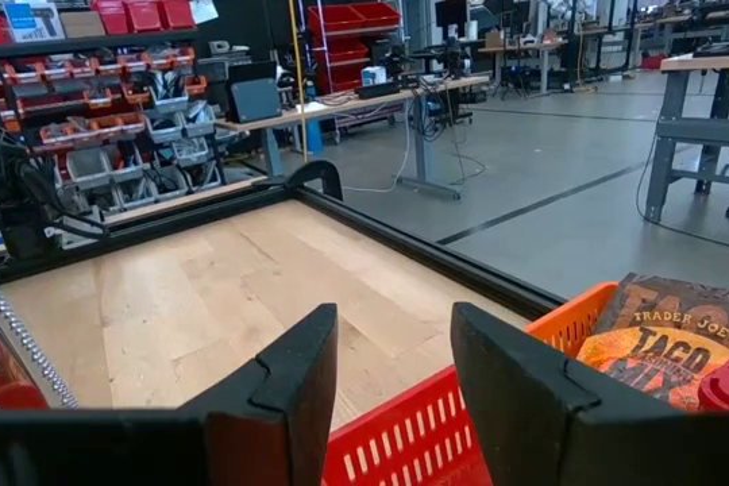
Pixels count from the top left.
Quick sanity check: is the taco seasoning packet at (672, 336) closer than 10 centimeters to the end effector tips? no
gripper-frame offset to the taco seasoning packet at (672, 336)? right by 16.8 centimeters / down by 7.6 centimeters / forward by 11.1 centimeters
